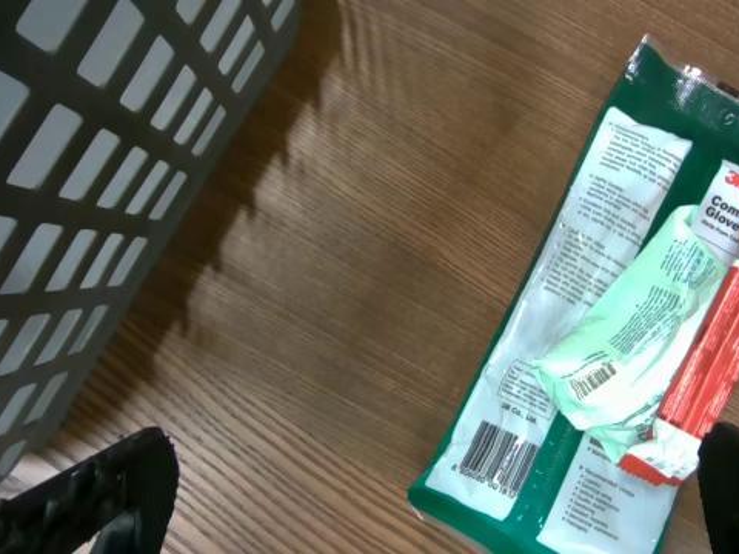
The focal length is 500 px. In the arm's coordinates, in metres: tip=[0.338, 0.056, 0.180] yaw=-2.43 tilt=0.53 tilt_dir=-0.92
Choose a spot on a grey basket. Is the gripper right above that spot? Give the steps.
Grey basket: at (103, 90)
Where the gripper would land: (425, 362)
Error right in the image: about -0.112 m
Error up in the image: about 0.102 m
Image right, in the arm's axes = (cos(yaw), sin(yaw)) = (cos(-2.43), sin(-2.43)) = (-0.757, -0.653)
Image up, in the arm's axes = (-sin(yaw), cos(yaw)) = (0.653, -0.757)
Move = error right * image right + error up * image up = -0.112 * (-0.757, -0.653) + 0.102 * (0.653, -0.757) = (0.151, -0.004) m
New position = tip + move = (0.338, 0.056) + (0.151, -0.004) = (0.489, 0.052) m
Distance to move = sqrt(0.151^2 + (-0.004)^2) = 0.151 m
Lined up (within 0.02 m)? 0.151 >= 0.02, so no
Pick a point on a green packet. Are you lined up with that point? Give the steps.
Green packet: at (521, 483)
Where the gripper would land: (425, 362)
Error right in the image: about 0.052 m
Error up in the image: about -0.063 m
Image right, in the arm's axes = (cos(yaw), sin(yaw)) = (cos(-2.43), sin(-2.43)) = (-0.757, -0.653)
Image up, in the arm's axes = (-sin(yaw), cos(yaw)) = (0.653, -0.757)
Move = error right * image right + error up * image up = 0.052 * (-0.757, -0.653) + (-0.063) * (0.653, -0.757) = (-0.081, 0.014) m
New position = tip + move = (0.338, 0.056) + (-0.081, 0.014) = (0.257, 0.070) m
Distance to move = sqrt((-0.081)^2 + 0.014^2) = 0.082 m
Lined up (within 0.02 m)? 0.082 >= 0.02, so no
